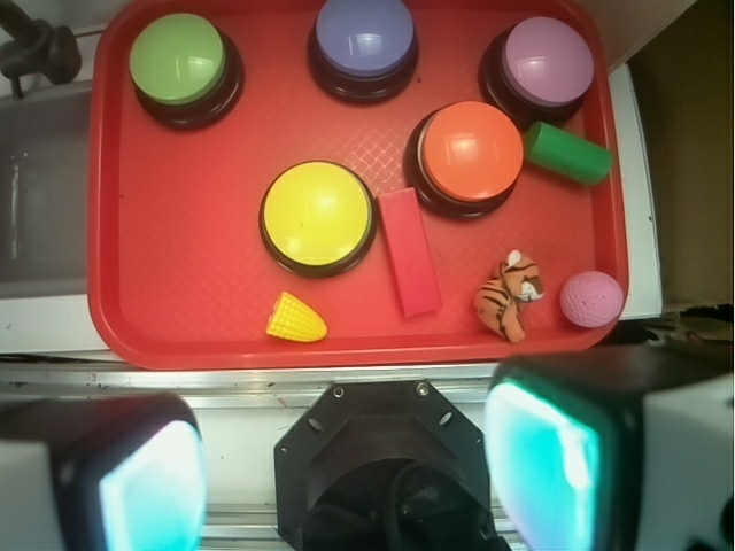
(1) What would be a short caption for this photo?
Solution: Colorful buttons and toys on a red tray
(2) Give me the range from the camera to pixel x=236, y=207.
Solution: 0.289 metres
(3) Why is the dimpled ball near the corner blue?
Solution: It's pink, not blue
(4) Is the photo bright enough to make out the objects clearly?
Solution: Yes, it's well lit
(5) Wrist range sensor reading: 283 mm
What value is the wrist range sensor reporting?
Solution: The wrist range sensor reports 283 mm.
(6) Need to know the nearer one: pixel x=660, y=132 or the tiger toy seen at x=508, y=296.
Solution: the tiger toy seen at x=508, y=296
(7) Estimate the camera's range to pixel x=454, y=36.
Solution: 0.297 metres
